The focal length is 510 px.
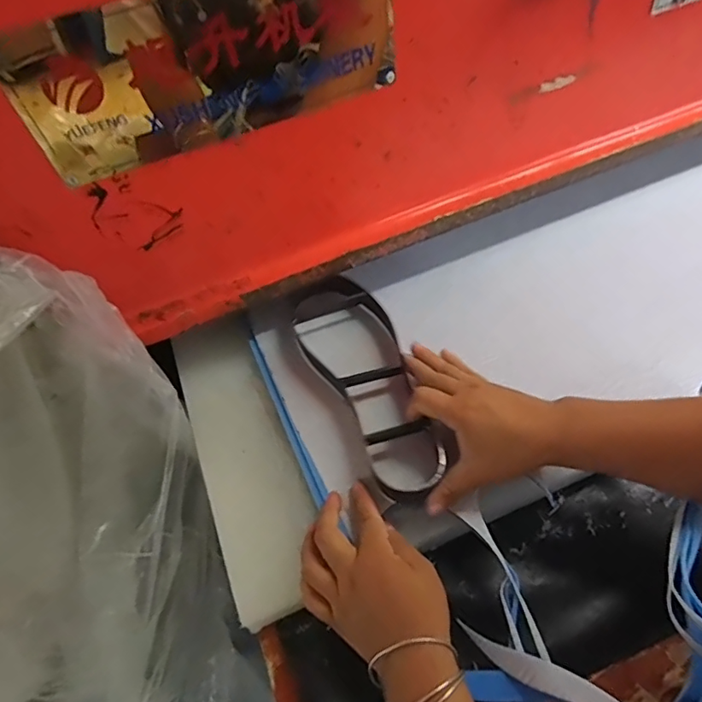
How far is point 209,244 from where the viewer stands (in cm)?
49.4

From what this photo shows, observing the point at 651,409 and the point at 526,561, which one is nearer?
the point at 651,409

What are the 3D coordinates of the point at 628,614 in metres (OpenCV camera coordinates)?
(0.237, 0.225, 0.420)

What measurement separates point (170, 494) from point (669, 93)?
682 mm

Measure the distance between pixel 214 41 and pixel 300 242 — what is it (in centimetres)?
19.8

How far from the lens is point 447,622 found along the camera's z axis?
36.8 centimetres

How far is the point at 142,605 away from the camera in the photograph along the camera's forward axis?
49.4 cm

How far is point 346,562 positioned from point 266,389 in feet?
0.695

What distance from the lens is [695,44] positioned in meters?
0.537

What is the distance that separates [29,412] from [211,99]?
0.313m

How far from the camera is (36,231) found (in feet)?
1.397

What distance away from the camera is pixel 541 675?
0.345 metres

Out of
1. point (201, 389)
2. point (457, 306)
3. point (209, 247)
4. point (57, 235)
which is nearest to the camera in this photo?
point (57, 235)

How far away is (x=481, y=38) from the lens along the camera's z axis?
17.48 inches

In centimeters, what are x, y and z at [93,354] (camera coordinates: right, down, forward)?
(-23.1, 0.4, 46.8)

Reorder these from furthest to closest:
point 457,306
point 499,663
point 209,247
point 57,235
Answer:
point 457,306, point 209,247, point 57,235, point 499,663

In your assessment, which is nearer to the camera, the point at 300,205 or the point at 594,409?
the point at 594,409

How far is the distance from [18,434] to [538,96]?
23.03 inches

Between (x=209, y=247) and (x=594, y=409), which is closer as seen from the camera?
(x=594, y=409)

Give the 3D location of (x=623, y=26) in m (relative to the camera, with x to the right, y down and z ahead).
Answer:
(0.259, -0.308, 0.492)

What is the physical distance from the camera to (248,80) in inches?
15.76

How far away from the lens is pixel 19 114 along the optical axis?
363mm

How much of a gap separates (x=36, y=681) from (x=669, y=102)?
38.21 inches
